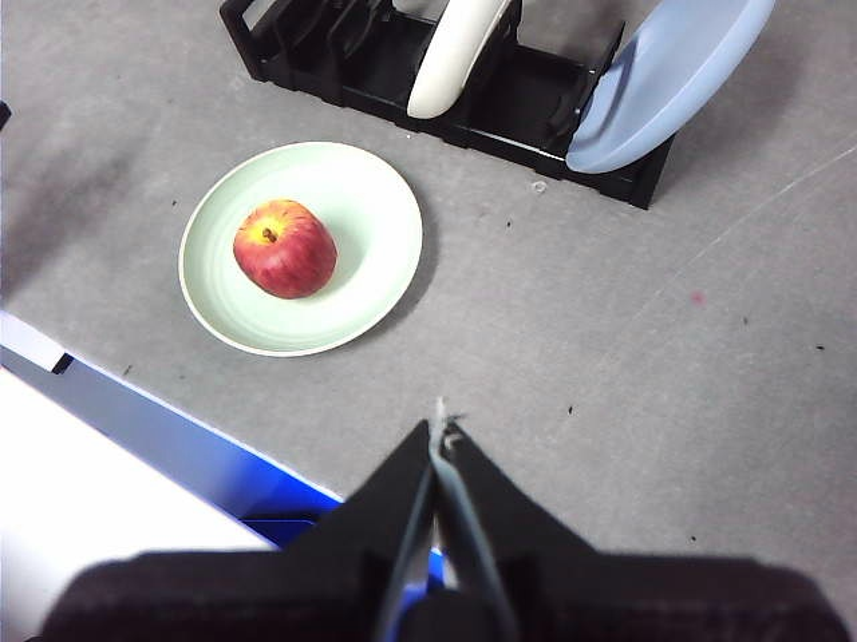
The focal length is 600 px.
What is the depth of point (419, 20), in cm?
58.5
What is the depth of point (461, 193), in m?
0.524
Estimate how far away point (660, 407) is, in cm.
43.5
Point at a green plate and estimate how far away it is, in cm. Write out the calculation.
Pixel: (367, 206)
Edges: (180, 248), (419, 248)
Size in the image = 419 - 180 = 239 px
Real size ≈ 19.5 cm
Distance from the camera = focal length × real size / size in the image = 600 × 19.5 / 239 = 49.0 cm
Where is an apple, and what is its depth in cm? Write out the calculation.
Pixel: (284, 248)
Edges: (249, 215), (321, 286)
Size in the image = √((321 - 249)² + (286 - 215)²) = 101 px
Real size ≈ 7.5 cm
Distance from the camera = focal length × real size / size in the image = 600 × 7.5 / 101 = 44.6 cm
